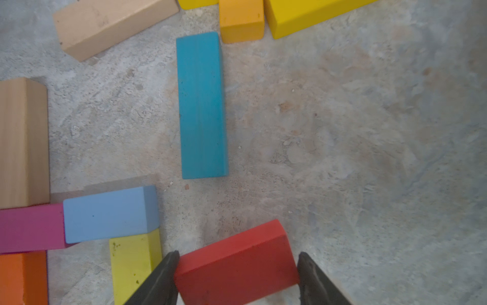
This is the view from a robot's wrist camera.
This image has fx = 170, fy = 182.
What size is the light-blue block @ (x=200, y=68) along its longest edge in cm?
8.8 cm.

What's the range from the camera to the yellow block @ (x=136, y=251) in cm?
11.2 cm.

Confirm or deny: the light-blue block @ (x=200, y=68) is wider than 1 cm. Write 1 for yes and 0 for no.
1

